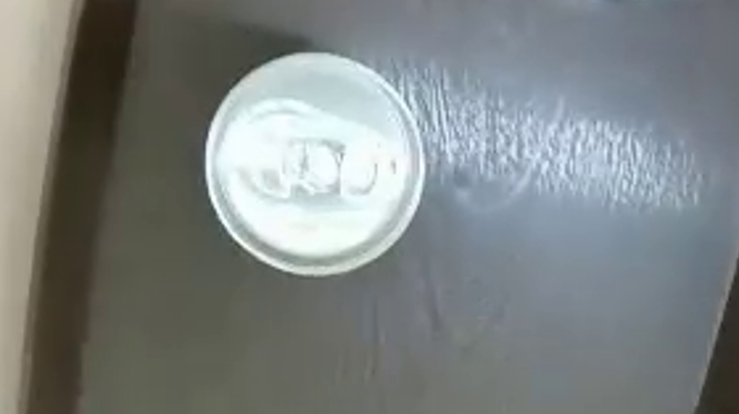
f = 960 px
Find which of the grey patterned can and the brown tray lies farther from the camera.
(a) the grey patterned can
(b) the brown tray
b

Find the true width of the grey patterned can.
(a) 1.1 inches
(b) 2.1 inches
b

